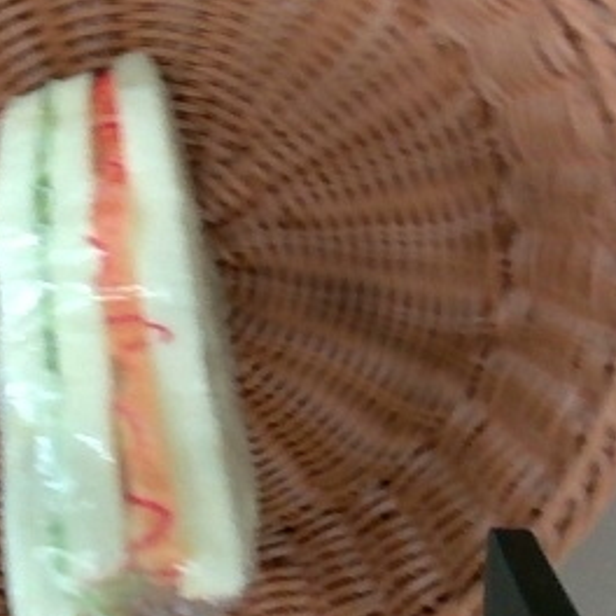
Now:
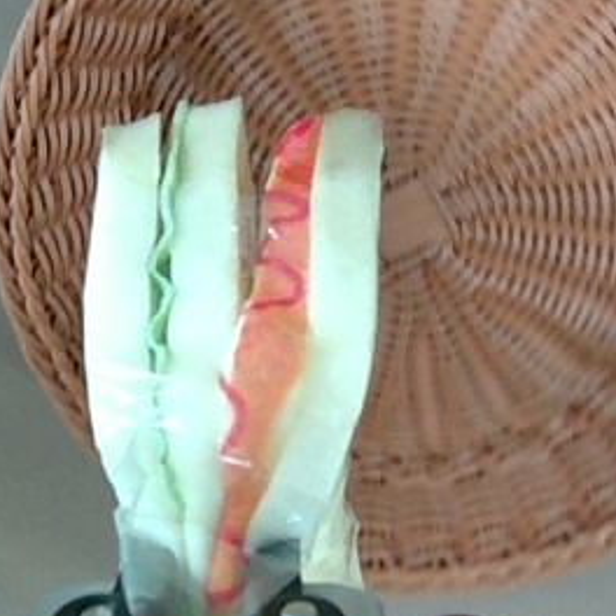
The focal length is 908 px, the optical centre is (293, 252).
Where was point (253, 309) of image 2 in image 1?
moved
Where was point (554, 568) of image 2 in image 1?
out of view
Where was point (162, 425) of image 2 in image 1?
moved
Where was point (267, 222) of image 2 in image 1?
moved
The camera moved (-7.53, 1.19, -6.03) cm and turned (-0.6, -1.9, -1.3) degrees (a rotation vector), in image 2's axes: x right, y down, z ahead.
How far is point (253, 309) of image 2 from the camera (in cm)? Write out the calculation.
In image 1: it moved, so can't triangulate
Estimated depth ≈ 15.2 cm
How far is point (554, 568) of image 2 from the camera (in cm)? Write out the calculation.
In image 1: out of view, so can't triangulate
Estimated depth ≈ 34.3 cm
